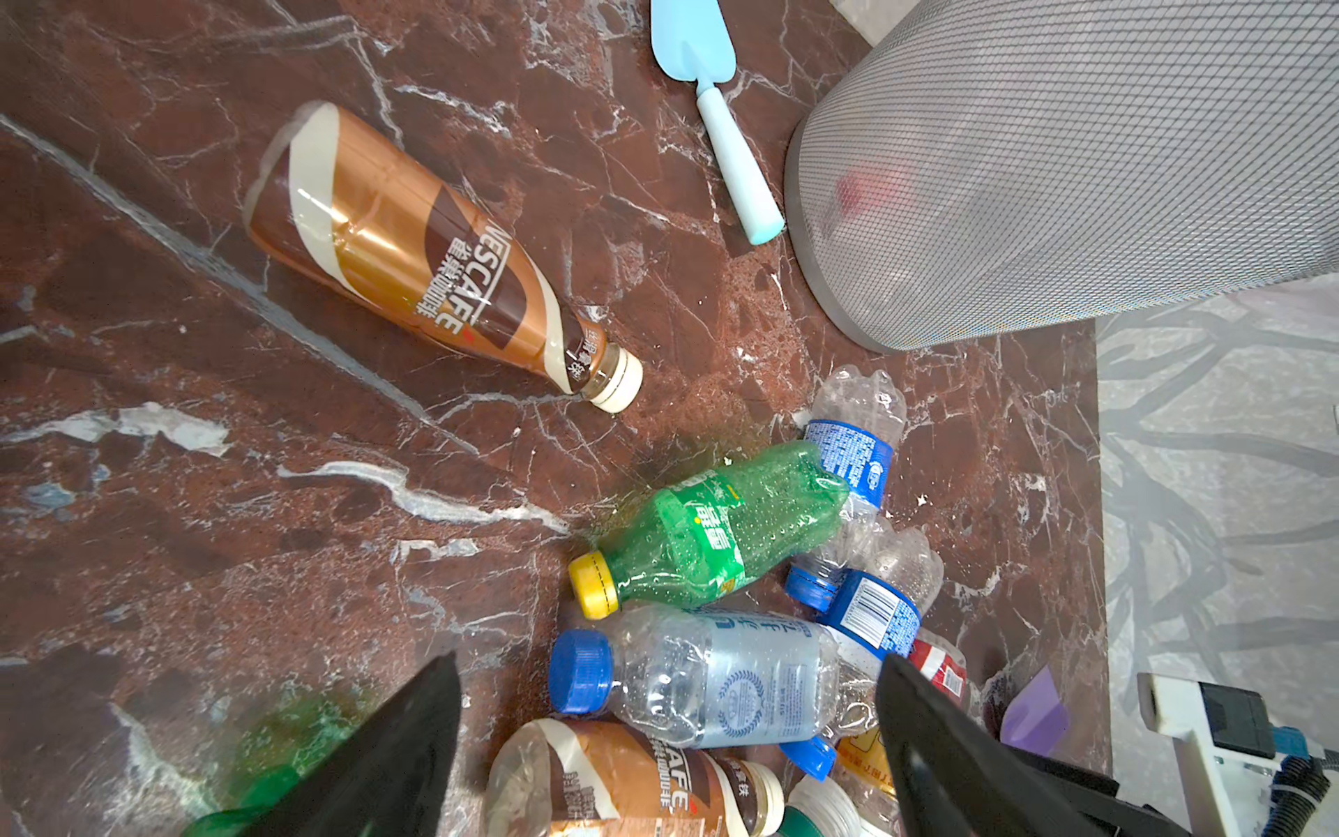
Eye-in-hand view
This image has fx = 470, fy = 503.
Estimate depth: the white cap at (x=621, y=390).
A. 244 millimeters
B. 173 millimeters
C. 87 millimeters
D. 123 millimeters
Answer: A
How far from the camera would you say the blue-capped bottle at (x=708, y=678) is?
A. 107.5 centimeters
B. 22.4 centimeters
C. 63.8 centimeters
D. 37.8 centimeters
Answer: B
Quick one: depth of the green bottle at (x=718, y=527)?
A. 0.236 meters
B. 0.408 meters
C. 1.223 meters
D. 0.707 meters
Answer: A
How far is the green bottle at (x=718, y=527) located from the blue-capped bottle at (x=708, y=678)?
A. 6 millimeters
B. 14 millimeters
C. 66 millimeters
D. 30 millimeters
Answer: C
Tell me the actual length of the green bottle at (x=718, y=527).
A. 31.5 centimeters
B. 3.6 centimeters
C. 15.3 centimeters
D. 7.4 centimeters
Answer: C
